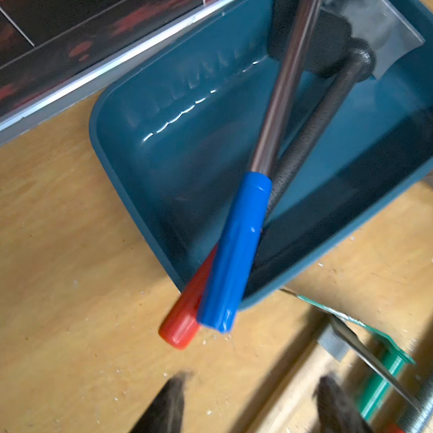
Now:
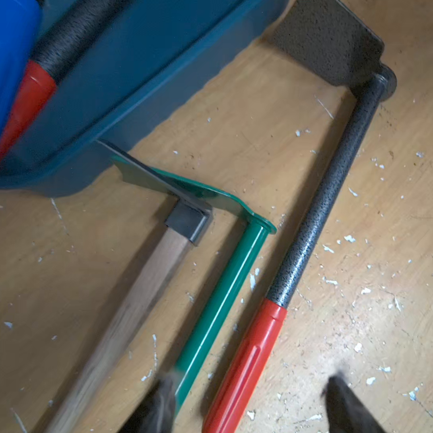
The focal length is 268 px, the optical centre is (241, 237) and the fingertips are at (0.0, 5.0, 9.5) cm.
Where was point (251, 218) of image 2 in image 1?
[392, 349]
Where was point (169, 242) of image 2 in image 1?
[318, 357]
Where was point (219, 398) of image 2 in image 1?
out of view
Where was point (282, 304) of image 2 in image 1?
out of view
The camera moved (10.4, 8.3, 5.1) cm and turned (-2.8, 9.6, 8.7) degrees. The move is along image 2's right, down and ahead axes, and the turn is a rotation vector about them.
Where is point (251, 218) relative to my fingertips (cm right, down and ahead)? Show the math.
Same point in image 1: (392, 349)
Lens distortion: small
With the camera's turn undone = (392, 349) rotated by (2.8, -9.6, -8.7) degrees = (348, 307)
Parallax in x = 348 - 251 = 97 px
Pixels from centre = 348 - 241 = 107 px
Depth = (focal length * move right - pixels from centre * move ahead) / parallax = (268 * 10.4 - 107 * 5.1) / 97 = (2787.2 - 545.7) / 97 = 2241.5 / 97 = 23.1 cm
Right of the camera = (x - centre x) * depth / focal length = (251 - 241) * 23.1 / 268 = 0.9 cm
Down from the camera = (y - centre y) * depth / focal length = (218 - 237) * 23.1 / 268 = -1.6 cm
Offset = (right, down, depth) - fingertips = (0.9, -1.6, 23.1) - (0.0, 5.0, 9.5) = (0.9, -6.6, 13.6) cm
If I closed now, would that point be between the fingertips? no
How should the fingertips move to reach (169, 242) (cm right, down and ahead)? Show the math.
Same point in image 1: (318, 357)
Lens distortion: small
With the camera's turn undone = (318, 357) rotated by (2.8, -9.6, -8.7) degrees = (285, 329)
Parallax in x = 285 - 169 = 116 px
Pixels from centre = 285 - 241 = 44 px
Depth = (focal length * move right - pixels from centre * move ahead) / parallax = (268 * 10.4 - 44 * 5.1) / 116 = (2787.2 - 224.4) / 116 = 2562.8 / 116 = 22.1 cm
Right of the camera = (x - centre x) * depth / focal length = (169 - 241) * 22.1 / 268 = -5.9 cm
Down from the camera = (y - centre y) * depth / focal length = (242 - 237) * 22.1 / 268 = 0.4 cm
Offset = (right, down, depth) - fingertips = (-5.9, 0.4, 22.1) - (0.0, 5.0, 9.5) = (-5.9, -4.6, 12.6) cm
If I closed now, would that point be between the fingertips? no
